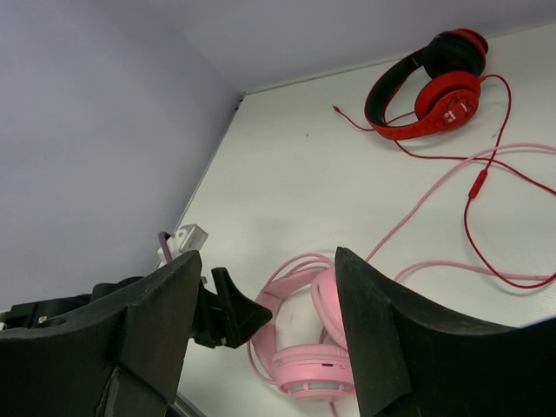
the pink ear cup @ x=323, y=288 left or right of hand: right
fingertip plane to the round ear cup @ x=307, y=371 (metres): 0.020
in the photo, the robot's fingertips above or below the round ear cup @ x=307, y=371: above
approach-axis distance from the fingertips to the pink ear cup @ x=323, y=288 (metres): 0.096
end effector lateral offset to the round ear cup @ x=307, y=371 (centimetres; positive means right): +3.5
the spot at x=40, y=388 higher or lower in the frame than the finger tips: lower
